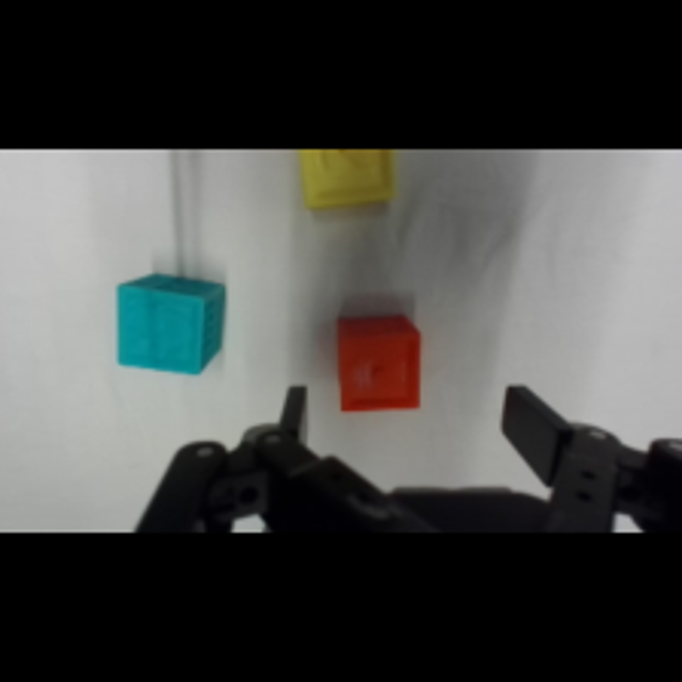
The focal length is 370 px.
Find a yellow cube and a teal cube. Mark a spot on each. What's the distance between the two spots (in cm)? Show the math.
Yellow cube: pixel (345, 178), depth ≈ 21.7 cm
Teal cube: pixel (168, 324), depth ≈ 24.3 cm
Gap across the image ≈ 14.4 cm
Depth gap = 24.3 - 21.7 = 2.6 cm
Straight-line distance = √(gap across the image² + depth gap²) = √(14.4² + 2.6²) = 14.6 cm
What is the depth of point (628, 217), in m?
0.27
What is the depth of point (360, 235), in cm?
27.5
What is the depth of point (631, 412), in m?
0.32
